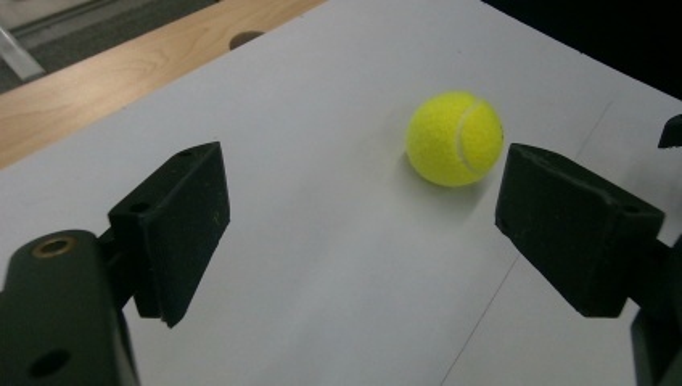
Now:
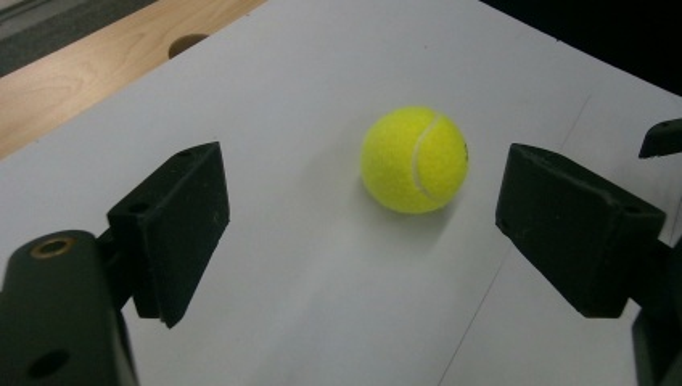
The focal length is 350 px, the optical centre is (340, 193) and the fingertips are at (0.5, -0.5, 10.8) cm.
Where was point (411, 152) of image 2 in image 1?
[455, 126]
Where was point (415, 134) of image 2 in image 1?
[460, 111]
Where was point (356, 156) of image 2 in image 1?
[398, 139]
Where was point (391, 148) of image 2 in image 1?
[438, 123]
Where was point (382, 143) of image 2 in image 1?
[429, 119]
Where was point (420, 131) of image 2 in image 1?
[464, 109]
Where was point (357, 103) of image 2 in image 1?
[399, 95]
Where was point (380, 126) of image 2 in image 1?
[427, 106]
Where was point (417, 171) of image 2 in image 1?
[460, 143]
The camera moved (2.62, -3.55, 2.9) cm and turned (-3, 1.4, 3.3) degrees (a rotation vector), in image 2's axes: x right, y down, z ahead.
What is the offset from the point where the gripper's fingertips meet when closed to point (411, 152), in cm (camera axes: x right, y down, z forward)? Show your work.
Match in image 1: (455, 126)
Lens distortion: small
With the camera's turn undone = (455, 126) rotated by (3, -1.4, -3.3) degrees = (442, 101)
Disparity in y = 101 − 152 = -51 px
Pixels from centre = 101 − 193 = -92 px
Depth = (focal length × move down − pixels from centre × move ahead) / disparity = (350 × (-3.55) − (-92) × 2.9) / (-51) = (-1242.5 − (-266.8)) / (-51) = -975.7 / (-51) = 19.1 cm
Right of the camera = (x − centre x) × depth / focal length = (411 − 340) × 19.1 / 350 = 3.9 cm
Down from the camera = (y − centre y) × depth / focal length = (152 − 193) × 19.1 / 350 = -2.2 cm
From the fingertips = (right, down, depth) − fingertips = (3.9, -2.2, 19.1) − (0.5, -0.5, 10.8) = (3.4, -1.7, 8.3) cm
Between the fingers? no
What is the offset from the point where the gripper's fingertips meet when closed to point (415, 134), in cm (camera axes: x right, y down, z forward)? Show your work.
Match in image 1: (460, 111)
Lens distortion: small
With the camera's turn undone = (460, 111) rotated by (3, -1.4, -3.3) degrees = (447, 86)
Disparity in y = 86 − 134 = -48 px
Pixels from centre = 86 − 193 = -107 px
Depth = (focal length × move down − pixels from centre × move ahead) / disparity = (350 × (-3.55) − (-107) × 2.9) / (-48) = (-1242.5 − (-310.3)) / (-48) = -932.2 / (-48) = 19.4 cm
Right of the camera = (x − centre x) × depth / focal length = (415 − 340) × 19.4 / 350 = 4.2 cm
Down from the camera = (y − centre y) × depth / focal length = (134 − 193) × 19.4 / 350 = -3.3 cm
From the fingertips = (right, down, depth) − fingertips = (4.2, -3.3, 19.4) − (0.5, -0.5, 10.8) = (3.7, -2.8, 8.6) cm
Between the fingers? no
